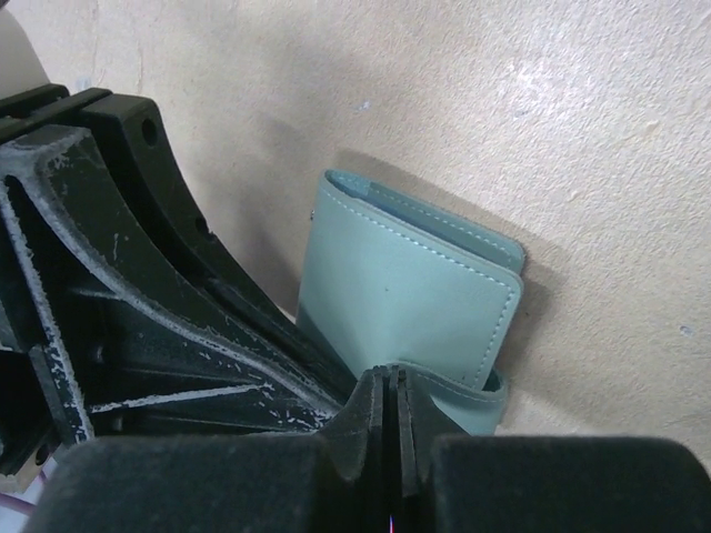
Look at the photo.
I'd like the distance from the camera to pixel x=510, y=259. Round it. Say it as you would aloud.
Five inches
Depth check: which is nearer the camera, pixel x=611, y=148 or pixel x=420, y=302?
Pixel x=611, y=148
In terms of distance from the camera, does pixel x=281, y=302 exceed pixel x=304, y=305? (Y/N)
Y
So how far away from us is pixel x=67, y=28 in this picture? Round it. Say it as you would aloud.
Eleven inches
